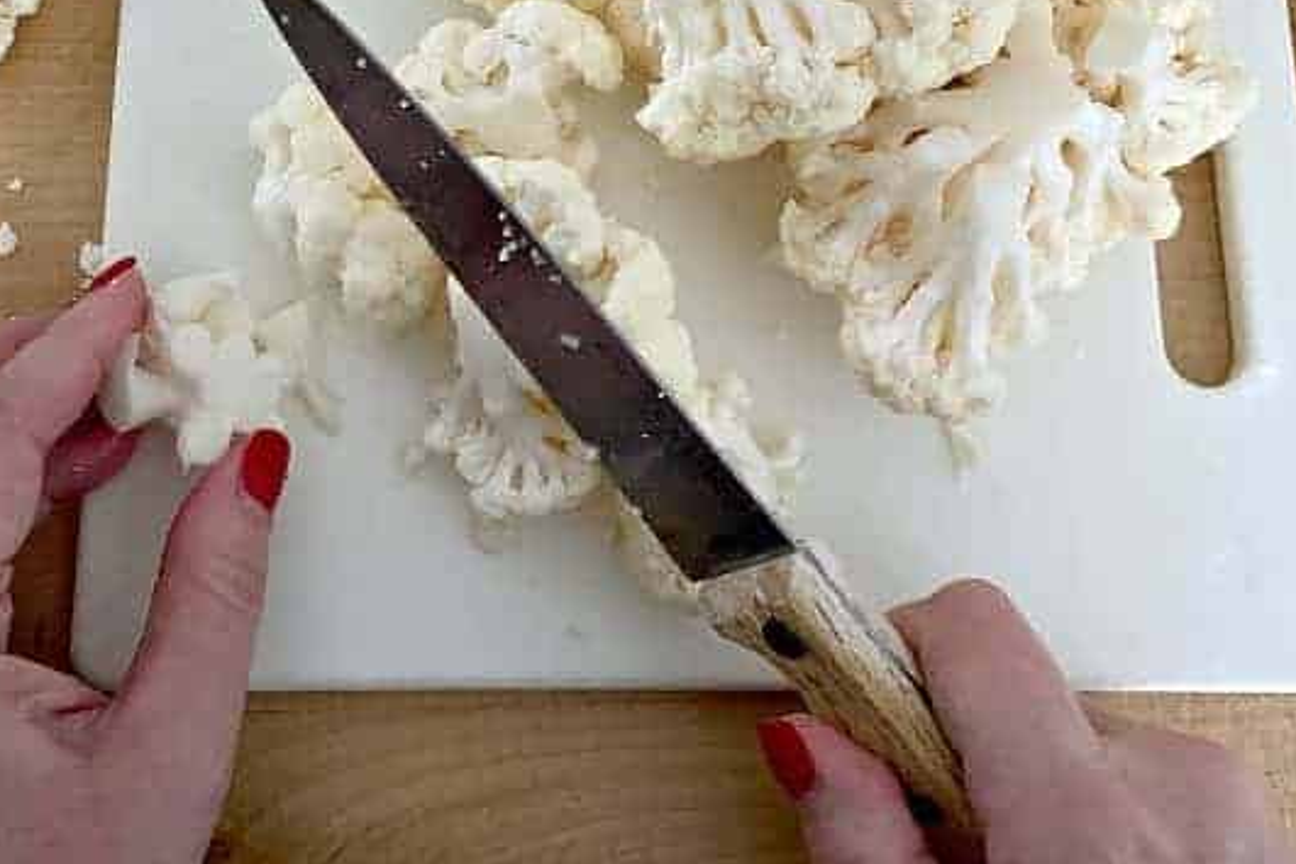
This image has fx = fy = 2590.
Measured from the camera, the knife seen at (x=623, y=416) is 56 cm away.
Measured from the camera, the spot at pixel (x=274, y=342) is 61 cm away.
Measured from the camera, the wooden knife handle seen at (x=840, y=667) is 54 cm away.
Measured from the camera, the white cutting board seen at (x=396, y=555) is 61 cm away.
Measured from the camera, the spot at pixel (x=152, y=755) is 54 cm away.
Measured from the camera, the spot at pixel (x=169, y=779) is 54 cm away.
